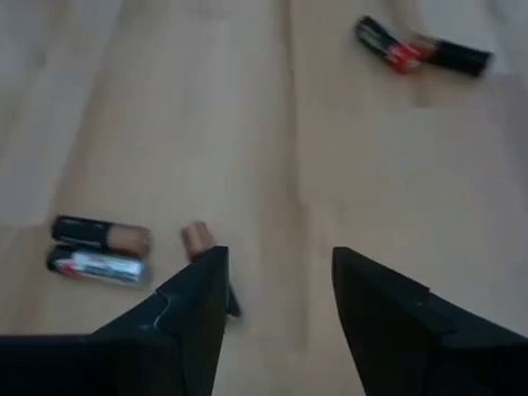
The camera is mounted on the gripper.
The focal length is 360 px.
Tell me how wide the silvery battery is. 0.013 meters
What's the real length of the silvery battery, longest dimension? 0.049 meters
How far does the camera sit from the silvery battery? 0.169 meters
